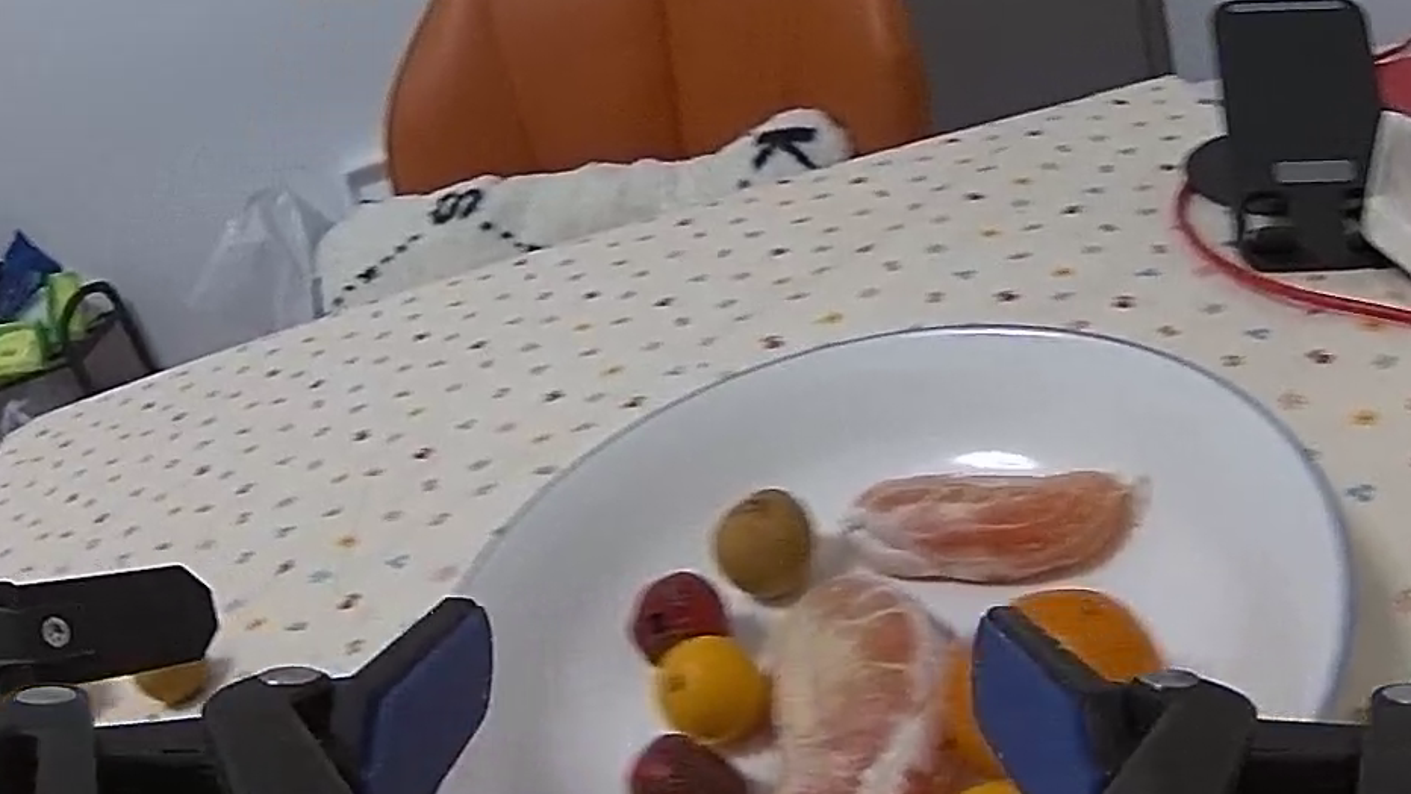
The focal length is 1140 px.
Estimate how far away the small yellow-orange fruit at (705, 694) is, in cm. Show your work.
Actual size ≈ 2.6 cm
Edge pixels: (653, 694), (769, 694)
Size in the image = 769 - 653 = 116 px
Distance from the camera = focal length · actual size / size in the image = 1140 · 2.6 / 116 = 25.6 cm
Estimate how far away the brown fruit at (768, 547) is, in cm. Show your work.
Actual size ≈ 2.7 cm
Edge pixels: (731, 585), (806, 510)
Size in the image = √((806 - 731)² + (585 - 510)²) = 106 px
Distance from the camera = focal length · actual size / size in the image = 1140 · 2.7 / 106 = 29.0 cm
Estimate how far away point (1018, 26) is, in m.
1.738
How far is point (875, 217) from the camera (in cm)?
50.3
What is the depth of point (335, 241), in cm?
92.2
